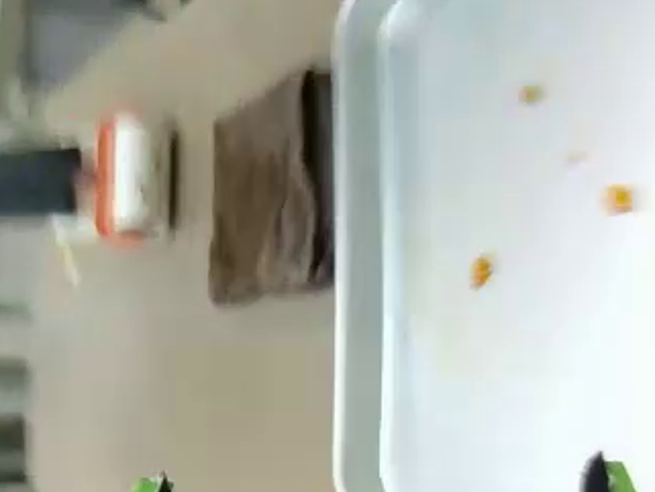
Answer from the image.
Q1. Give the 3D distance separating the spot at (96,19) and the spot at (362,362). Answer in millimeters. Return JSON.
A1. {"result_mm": 2920}

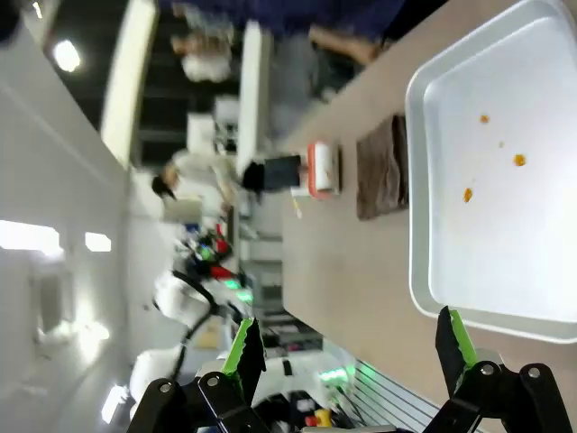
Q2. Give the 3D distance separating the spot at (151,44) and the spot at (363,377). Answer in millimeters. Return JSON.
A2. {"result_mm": 6488}

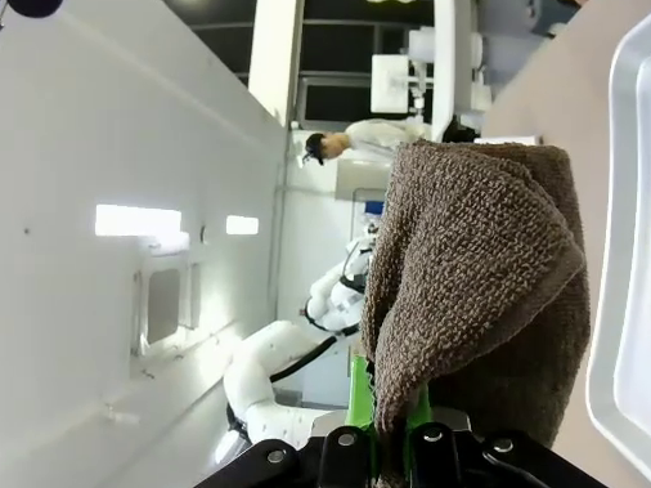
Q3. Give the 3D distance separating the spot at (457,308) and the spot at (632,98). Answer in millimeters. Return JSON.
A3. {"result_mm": 398}

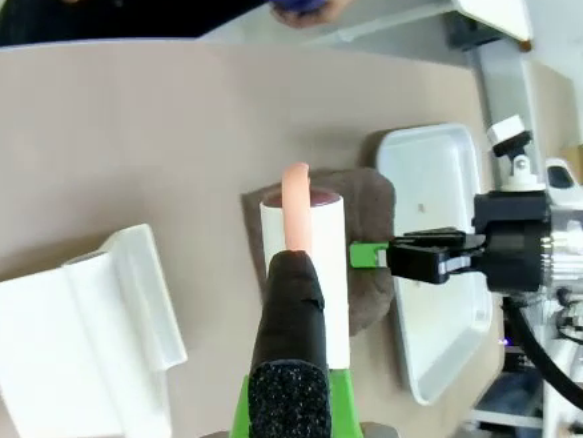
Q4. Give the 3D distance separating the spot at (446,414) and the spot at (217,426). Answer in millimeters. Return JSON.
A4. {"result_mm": 482}

